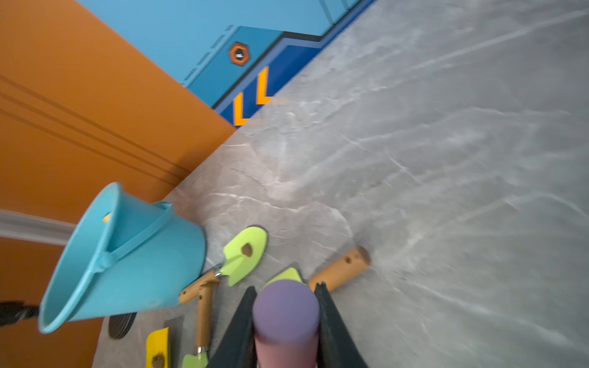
> In three-dimensional space, how far apart are the light-blue bucket near column 127, row 255 and point column 148, row 147 (centimeters)? Answer in JSON.
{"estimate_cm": 32.6}
> What distance is the light-blue bucket near column 127, row 255 from the camera at (centimeters)? Answer in JSON.
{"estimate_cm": 29.7}
> I'd like to know how much farther point column 148, row 147 is than point column 180, row 258 from where the camera is. [centimeters] Answer in JSON.
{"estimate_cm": 16.8}
